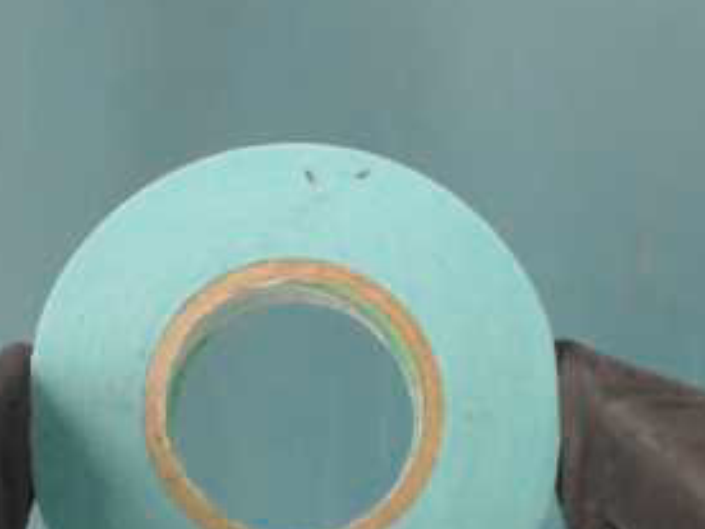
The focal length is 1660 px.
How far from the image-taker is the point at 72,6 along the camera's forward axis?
0.290 m

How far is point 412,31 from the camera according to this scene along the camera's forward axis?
0.291 metres

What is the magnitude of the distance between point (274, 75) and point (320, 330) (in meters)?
0.046

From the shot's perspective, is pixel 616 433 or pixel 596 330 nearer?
pixel 616 433

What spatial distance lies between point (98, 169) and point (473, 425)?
5.39 inches

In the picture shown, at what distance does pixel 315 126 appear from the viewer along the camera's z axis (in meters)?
0.286

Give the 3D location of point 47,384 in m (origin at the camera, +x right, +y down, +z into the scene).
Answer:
(-0.029, 0.011, 0.156)

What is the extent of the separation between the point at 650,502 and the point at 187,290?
0.057 m

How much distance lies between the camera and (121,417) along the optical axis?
0.158m

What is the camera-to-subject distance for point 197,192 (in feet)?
0.543

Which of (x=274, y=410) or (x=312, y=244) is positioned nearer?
(x=312, y=244)

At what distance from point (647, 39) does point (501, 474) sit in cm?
14.9

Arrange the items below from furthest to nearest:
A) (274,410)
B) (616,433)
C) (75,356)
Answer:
(274,410), (75,356), (616,433)

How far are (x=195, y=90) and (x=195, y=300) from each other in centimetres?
12.9

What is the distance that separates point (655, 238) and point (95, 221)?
9.4 cm

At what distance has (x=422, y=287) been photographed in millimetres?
164

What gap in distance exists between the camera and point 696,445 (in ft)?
0.396

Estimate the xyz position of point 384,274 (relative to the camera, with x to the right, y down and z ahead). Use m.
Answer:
(0.003, 0.001, 0.164)

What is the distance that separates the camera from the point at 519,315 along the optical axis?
164 millimetres

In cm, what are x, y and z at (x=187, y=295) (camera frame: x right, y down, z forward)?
(-1.6, 0.3, 16.3)

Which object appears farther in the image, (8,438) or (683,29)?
(683,29)

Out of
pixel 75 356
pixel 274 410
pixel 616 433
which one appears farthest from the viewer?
pixel 274 410

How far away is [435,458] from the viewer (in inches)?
6.32
